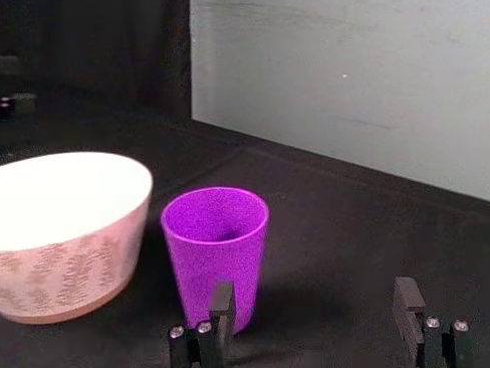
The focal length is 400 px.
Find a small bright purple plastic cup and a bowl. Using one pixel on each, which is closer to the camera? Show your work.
Small bright purple plastic cup: pixel (213, 225), depth ≈ 27.4 cm
Bowl: pixel (57, 220), depth ≈ 32.1 cm
Comparison: 27.4 < 32.1
Answer: small bright purple plastic cup
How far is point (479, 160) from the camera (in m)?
0.716
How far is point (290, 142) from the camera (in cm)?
91.6
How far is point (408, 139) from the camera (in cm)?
77.0
